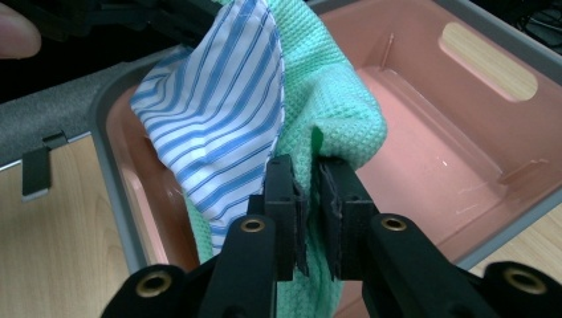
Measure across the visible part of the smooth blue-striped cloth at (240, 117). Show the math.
True size ≈ 5.6 cm
Opposite edges: (163, 162), (283, 93)
Apparent size = √((283 - 163)² + (162 - 93)²) = 138 px
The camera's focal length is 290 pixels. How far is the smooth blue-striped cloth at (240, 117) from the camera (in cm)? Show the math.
Depth = focal length · true size / apparent size = 290 · 5.6 / 138 = 11.8 cm
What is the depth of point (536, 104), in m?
0.194
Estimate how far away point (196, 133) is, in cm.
12.3
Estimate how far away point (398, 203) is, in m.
0.222
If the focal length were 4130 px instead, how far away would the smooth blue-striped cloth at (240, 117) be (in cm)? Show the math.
Depth = focal length · true size / apparent size = 4130 · 5.6 / 138 = 167.6 cm
